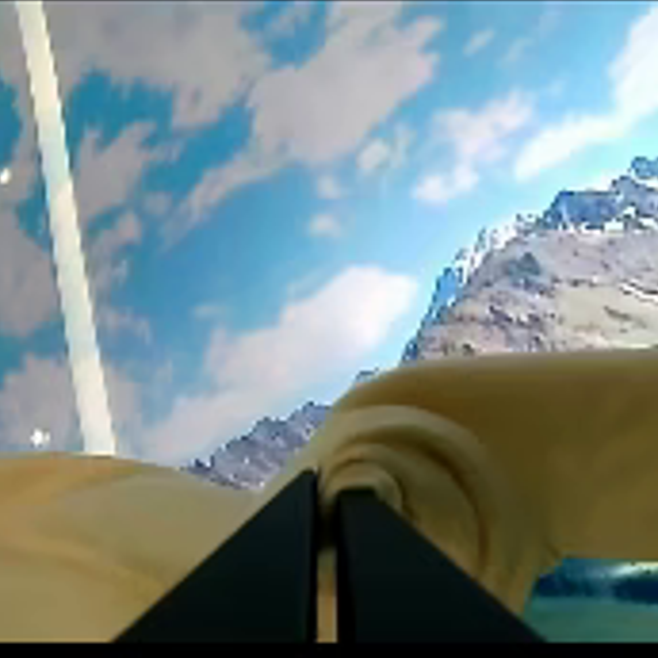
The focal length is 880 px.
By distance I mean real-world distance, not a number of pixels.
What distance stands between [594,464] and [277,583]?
0.086 meters

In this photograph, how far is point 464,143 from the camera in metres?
0.400

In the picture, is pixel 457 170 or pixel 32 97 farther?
pixel 32 97

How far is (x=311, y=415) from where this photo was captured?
1.381 ft

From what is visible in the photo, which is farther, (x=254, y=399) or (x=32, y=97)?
(x=32, y=97)

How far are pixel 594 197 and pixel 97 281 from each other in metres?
0.307

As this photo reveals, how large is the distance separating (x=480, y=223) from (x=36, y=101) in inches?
14.64

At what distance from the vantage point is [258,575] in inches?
4.59

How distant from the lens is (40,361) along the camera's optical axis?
0.556m

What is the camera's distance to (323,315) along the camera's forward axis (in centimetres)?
42.8

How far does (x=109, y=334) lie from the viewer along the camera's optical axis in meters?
0.520

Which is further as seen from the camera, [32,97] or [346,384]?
[32,97]

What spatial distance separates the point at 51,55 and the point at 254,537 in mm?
563

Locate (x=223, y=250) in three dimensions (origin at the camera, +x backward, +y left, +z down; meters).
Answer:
(-0.477, 0.057, -0.043)

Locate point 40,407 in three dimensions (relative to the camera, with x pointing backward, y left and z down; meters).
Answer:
(-0.547, 0.183, 0.050)

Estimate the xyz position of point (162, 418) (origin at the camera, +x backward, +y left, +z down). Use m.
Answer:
(-0.480, 0.092, 0.050)

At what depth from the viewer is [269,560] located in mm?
122

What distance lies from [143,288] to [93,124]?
13.2cm

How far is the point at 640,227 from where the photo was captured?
0.345 m

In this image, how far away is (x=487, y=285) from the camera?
0.379 meters

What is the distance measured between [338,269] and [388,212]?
3.7 centimetres
